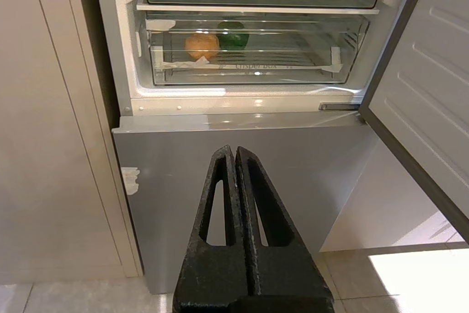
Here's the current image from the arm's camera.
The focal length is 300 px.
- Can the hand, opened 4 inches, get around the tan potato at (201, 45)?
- yes
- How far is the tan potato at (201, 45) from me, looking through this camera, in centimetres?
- Approximately 61 centimetres.
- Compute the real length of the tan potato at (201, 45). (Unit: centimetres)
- About 7 centimetres.
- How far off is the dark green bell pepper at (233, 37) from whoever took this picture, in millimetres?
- 615 millimetres or so.
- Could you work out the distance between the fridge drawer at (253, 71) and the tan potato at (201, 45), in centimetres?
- Around 13 centimetres.
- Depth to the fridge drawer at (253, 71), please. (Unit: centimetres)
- Somewhere near 67 centimetres.
